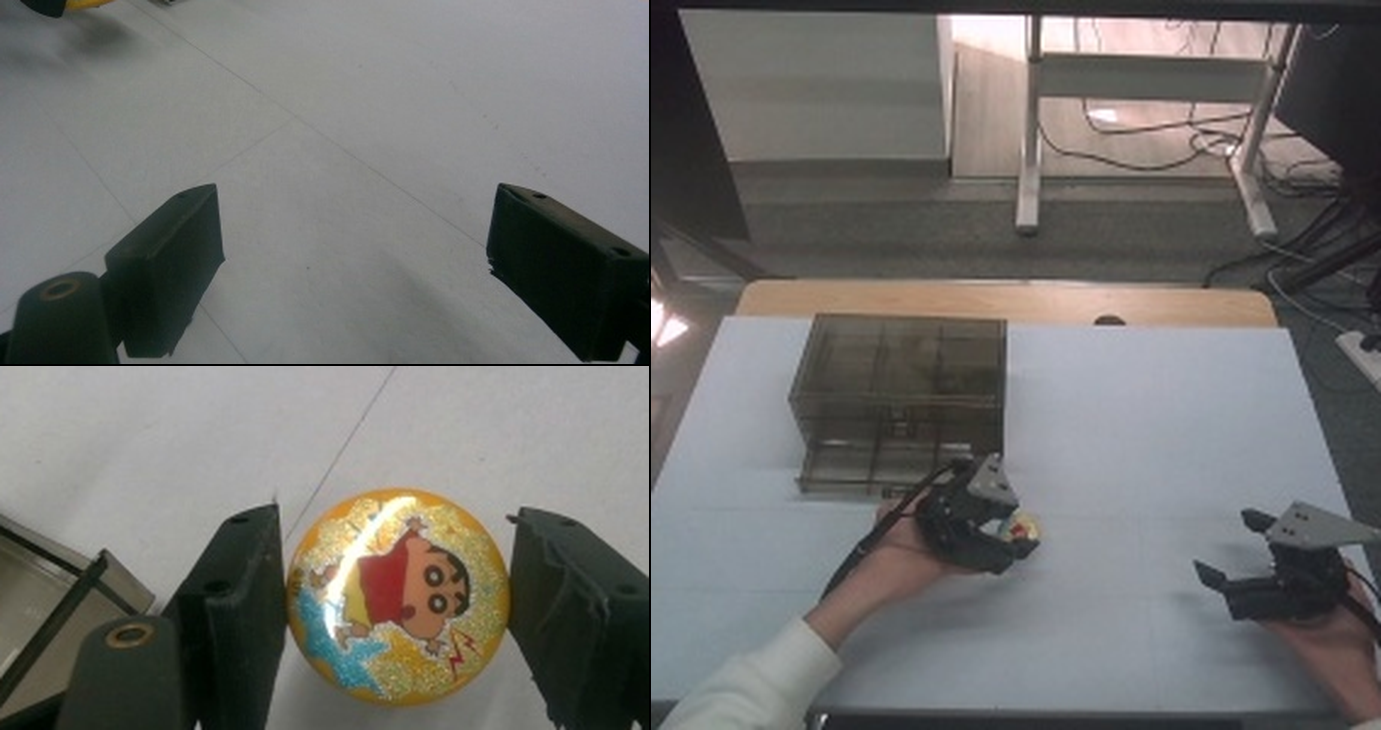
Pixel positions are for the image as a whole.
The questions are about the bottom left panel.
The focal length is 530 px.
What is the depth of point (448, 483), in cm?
15.0
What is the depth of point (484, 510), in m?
0.147
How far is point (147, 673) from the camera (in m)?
0.067
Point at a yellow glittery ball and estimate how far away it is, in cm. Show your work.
Location: (399, 600)
Edge pixels: (290, 608), (505, 585)
Apparent size = √((505 − 290)² + (608 − 585)²) = 216 px
Actual size ≈ 3.9 cm
Depth = focal length × actual size ÷ apparent size = 530 × 3.9 ÷ 216 = 9.6 cm
